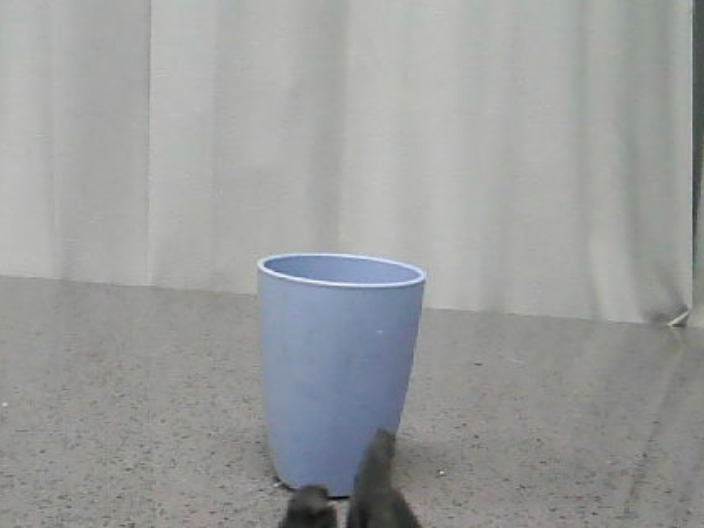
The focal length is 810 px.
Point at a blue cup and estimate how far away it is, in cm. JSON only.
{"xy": [339, 314], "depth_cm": 34.4}
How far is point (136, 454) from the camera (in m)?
0.421
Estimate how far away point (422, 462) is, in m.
0.434
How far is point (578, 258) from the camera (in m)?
0.781
